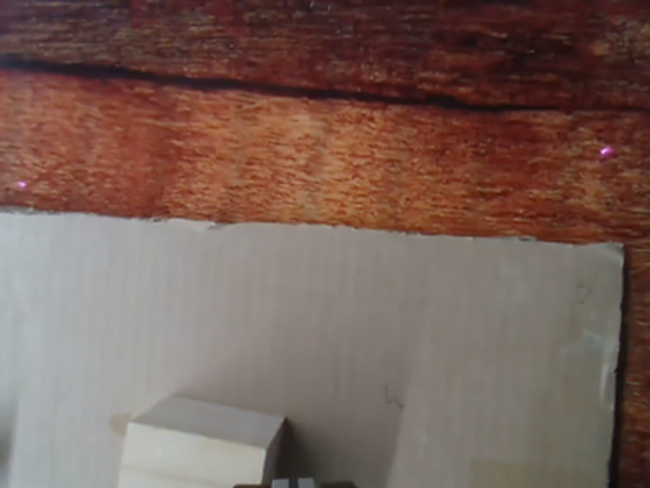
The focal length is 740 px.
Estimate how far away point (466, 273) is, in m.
0.353
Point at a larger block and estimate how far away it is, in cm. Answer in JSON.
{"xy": [201, 446], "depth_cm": 30.6}
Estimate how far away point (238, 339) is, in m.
0.363
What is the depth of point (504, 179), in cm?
35.4
